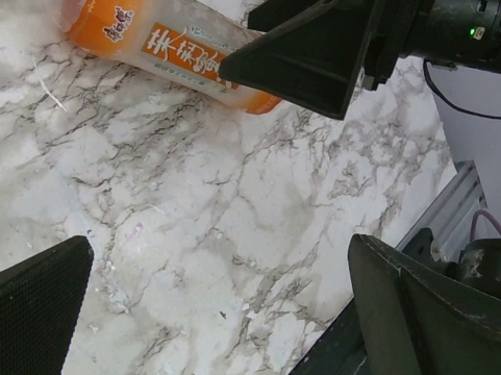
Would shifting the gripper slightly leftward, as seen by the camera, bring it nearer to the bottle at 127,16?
yes
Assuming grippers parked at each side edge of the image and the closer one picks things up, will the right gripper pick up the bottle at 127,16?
no
